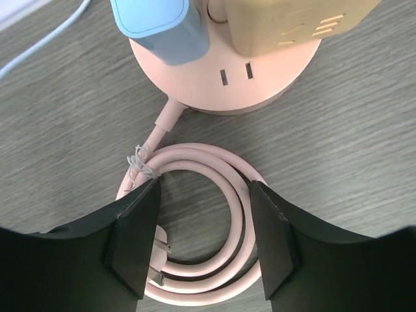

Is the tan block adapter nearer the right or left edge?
right
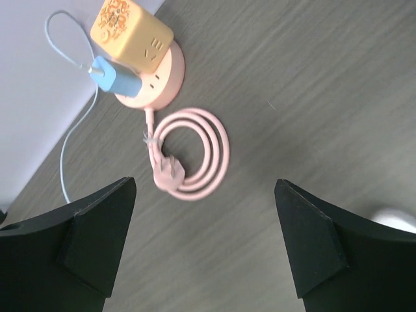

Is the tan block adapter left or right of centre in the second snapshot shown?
left
